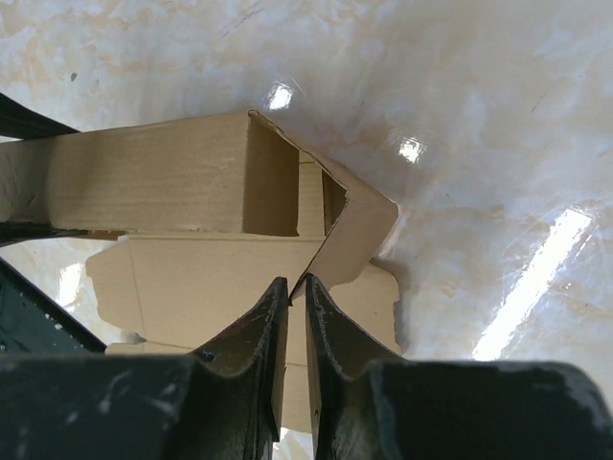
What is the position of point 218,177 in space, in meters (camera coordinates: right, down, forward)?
(-0.036, -0.023, 0.153)

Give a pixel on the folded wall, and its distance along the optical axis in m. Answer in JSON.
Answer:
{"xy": [268, 177], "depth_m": 0.162}

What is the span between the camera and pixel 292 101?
0.234 metres

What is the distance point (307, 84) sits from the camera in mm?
228

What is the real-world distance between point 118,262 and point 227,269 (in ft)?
0.382

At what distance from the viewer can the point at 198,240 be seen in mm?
282

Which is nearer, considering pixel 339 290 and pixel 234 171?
pixel 234 171

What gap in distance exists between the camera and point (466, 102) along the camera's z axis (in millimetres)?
194

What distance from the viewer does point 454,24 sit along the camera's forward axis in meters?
0.190

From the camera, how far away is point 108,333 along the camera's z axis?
354mm

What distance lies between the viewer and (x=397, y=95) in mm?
208

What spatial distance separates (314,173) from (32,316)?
0.367 meters

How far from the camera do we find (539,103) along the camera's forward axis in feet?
0.593

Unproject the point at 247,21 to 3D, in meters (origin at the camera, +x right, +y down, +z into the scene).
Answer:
(-0.037, -0.135, 0.237)

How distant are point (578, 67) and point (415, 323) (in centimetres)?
15.5

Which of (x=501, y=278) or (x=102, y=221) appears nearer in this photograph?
(x=102, y=221)

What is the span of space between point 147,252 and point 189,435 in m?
0.299

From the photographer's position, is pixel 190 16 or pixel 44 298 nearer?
pixel 190 16
